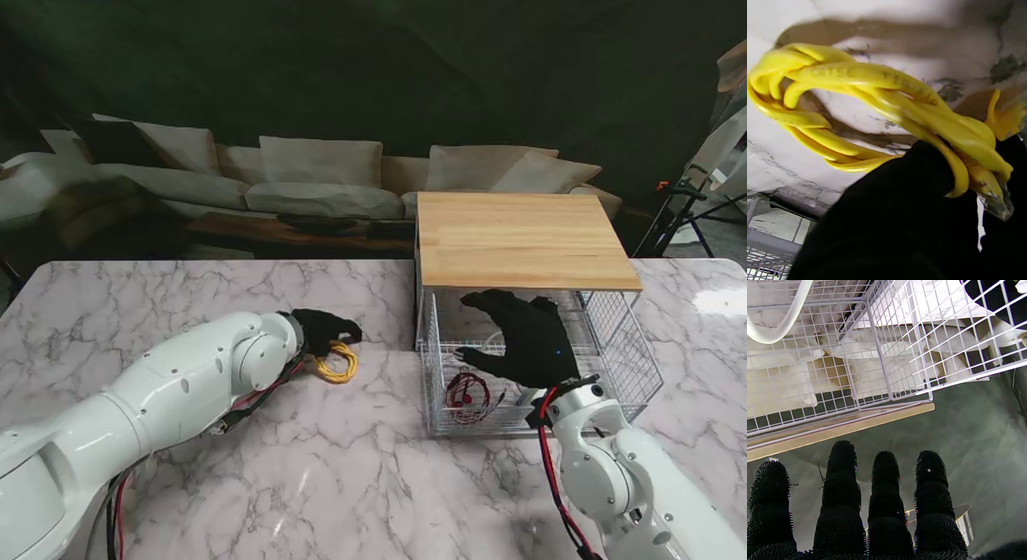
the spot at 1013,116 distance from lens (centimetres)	10.2
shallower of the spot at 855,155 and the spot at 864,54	spot at 864,54
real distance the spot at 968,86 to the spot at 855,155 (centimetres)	6.5
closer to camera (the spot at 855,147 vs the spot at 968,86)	spot at 968,86
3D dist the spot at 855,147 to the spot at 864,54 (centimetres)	5.1
